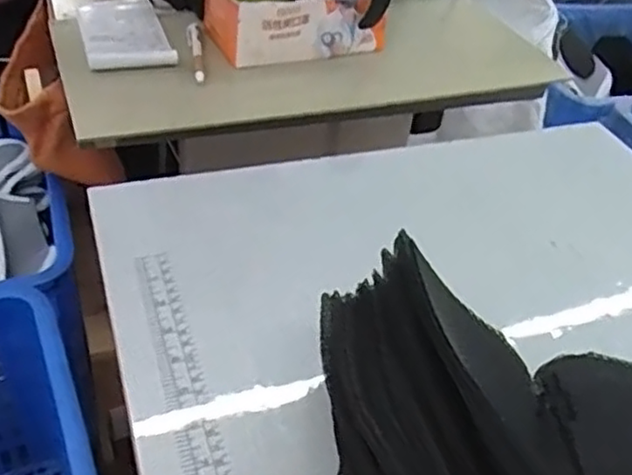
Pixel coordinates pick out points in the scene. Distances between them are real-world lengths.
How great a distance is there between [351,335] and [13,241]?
0.722m

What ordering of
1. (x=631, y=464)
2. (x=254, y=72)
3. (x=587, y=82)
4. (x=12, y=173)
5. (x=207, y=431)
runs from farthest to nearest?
1. (x=587, y=82)
2. (x=12, y=173)
3. (x=254, y=72)
4. (x=207, y=431)
5. (x=631, y=464)

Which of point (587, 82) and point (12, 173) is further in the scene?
point (587, 82)

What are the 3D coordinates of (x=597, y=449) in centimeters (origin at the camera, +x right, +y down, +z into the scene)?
(15.0, 11.3, 36.5)

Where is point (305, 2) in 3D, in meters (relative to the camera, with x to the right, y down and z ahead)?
(-0.012, -0.250, 0.711)

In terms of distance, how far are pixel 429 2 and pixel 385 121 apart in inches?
9.55

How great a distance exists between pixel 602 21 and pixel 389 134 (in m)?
0.980

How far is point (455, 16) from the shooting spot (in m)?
1.330

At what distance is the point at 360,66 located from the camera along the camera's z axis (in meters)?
0.780

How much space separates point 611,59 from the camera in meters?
1.358

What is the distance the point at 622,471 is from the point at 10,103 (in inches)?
28.69

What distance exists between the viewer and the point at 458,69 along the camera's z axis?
141.3cm

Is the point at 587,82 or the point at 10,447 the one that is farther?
the point at 587,82

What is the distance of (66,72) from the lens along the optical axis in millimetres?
684

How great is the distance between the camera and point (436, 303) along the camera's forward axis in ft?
1.155

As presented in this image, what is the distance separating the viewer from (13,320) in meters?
0.689

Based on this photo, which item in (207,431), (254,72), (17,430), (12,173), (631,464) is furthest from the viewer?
(12,173)

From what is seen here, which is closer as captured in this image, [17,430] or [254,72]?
[254,72]

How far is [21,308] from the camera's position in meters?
0.675

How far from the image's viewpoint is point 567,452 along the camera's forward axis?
0.356 meters

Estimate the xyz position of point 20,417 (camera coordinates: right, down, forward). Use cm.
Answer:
(-33.9, 20.6, 79.2)

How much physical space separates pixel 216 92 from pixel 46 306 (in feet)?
0.884

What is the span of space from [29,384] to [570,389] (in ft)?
1.963
